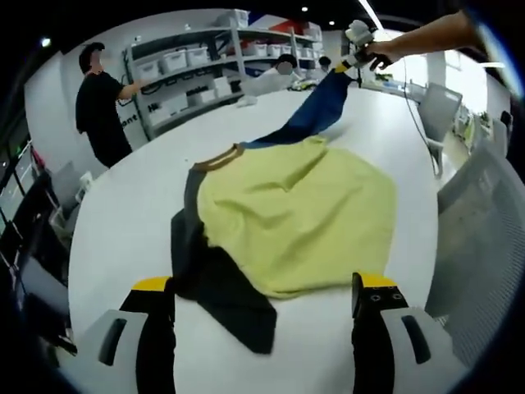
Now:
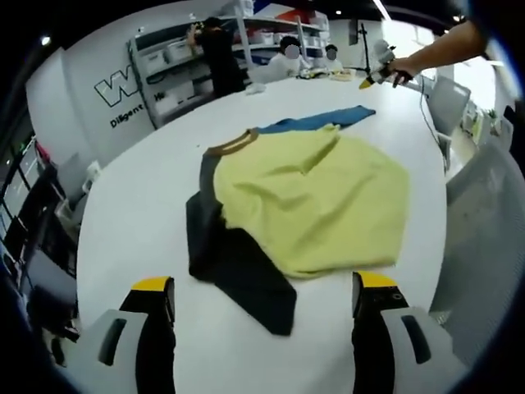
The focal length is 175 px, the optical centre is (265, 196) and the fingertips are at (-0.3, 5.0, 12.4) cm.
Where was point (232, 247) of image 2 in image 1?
[214, 265]
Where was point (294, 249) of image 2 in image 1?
[273, 268]
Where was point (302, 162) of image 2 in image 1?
[285, 178]
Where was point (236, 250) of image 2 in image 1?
[218, 269]
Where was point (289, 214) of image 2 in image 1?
[270, 232]
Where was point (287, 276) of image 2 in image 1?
[266, 296]
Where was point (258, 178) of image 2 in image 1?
[241, 195]
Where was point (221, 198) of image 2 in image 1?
[203, 216]
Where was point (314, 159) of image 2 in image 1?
[297, 175]
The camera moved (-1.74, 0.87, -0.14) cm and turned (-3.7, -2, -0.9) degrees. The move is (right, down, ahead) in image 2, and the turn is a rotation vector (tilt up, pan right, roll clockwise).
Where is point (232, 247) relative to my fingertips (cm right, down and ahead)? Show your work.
Same point in image 1: (214, 265)
Lens distortion: too large to triangulate
Estimated depth: about 20.2 cm
Right of the camera: about -4.0 cm
Down from the camera: about 6.1 cm
Offset = (right, down, depth) - fingertips = (-4.0, 6.1, 20.2) - (-0.3, 5.0, 12.4) = (-3.7, 1.1, 7.8) cm
Would the fingertips close on that exact spot? no
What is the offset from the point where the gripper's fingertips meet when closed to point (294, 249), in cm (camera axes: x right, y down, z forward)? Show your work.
Same point in image 1: (273, 268)
Lens distortion: small
Without the rotation = (273, 268) rotated by (3.7, 2, 0.9) degrees = (278, 255)
Shift in x = 278 - 294 = -16 px
Pixels from centre = 278 - 265 = 13 px
Depth = (focal length * move right - pixels from centre * move ahead) / shift = (175 * (-1.74) - 13 * (-0.14)) / (-16) = (-304.5 - (-1.82)) / (-16) = -302.68 / (-16) = 18.9 cm
Right of the camera: about 3.2 cm
Down from the camera: about 5.9 cm
Offset = (right, down, depth) - fingertips = (3.2, 5.9, 18.9) - (-0.3, 5.0, 12.4) = (3.5, 0.9, 6.5) cm
Would the fingertips close on that exact spot? no
